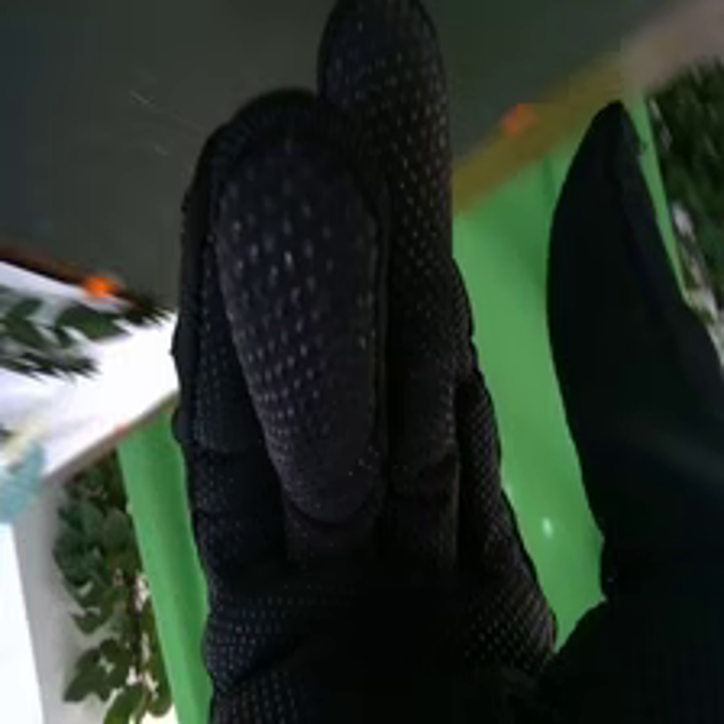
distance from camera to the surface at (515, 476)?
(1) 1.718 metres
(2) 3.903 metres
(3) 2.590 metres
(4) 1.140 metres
(4) 1.140 metres
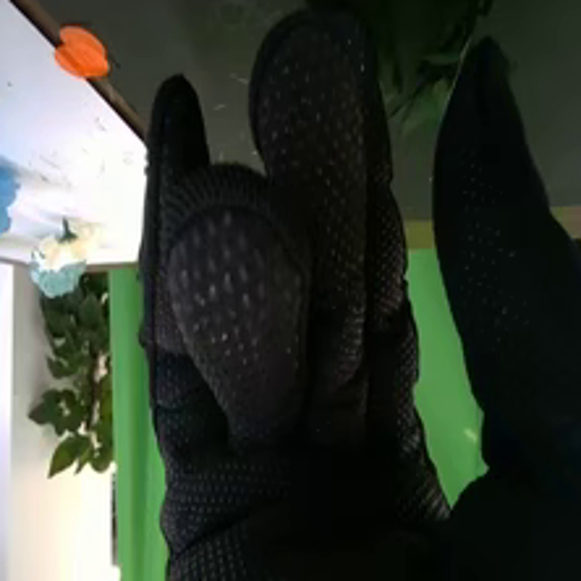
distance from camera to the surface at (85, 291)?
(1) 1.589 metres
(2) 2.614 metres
(2) 2.614 metres
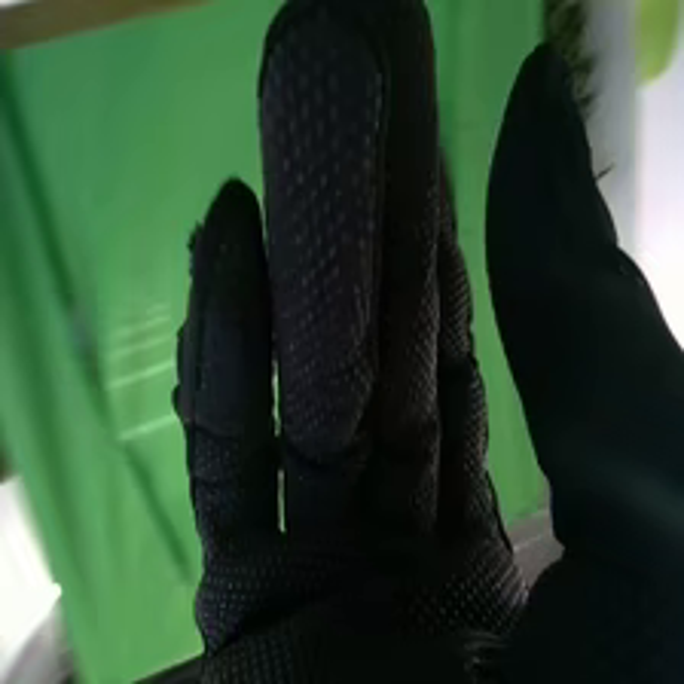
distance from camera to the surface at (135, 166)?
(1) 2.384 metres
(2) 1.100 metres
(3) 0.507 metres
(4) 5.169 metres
(2) 1.100 metres
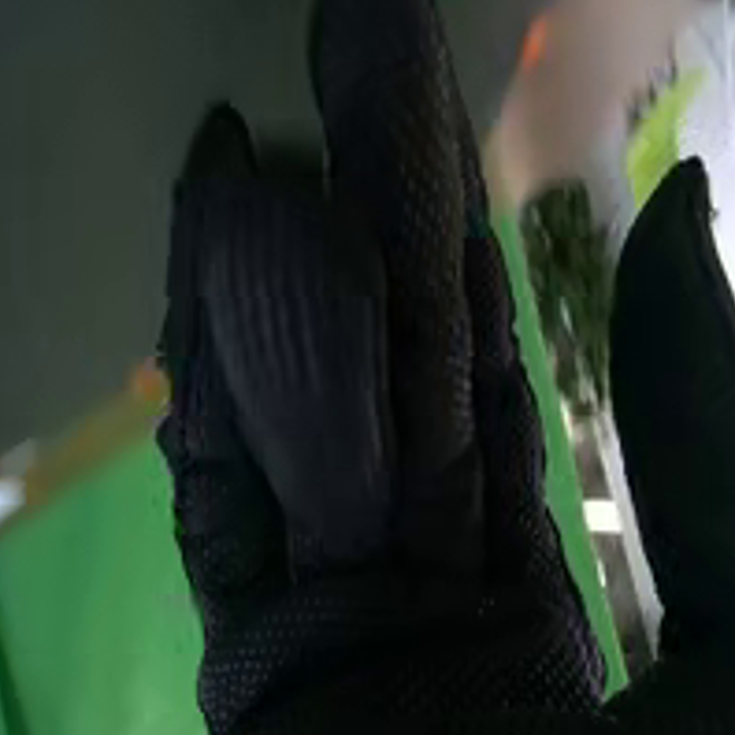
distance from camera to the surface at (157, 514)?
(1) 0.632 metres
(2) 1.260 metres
(2) 1.260 metres
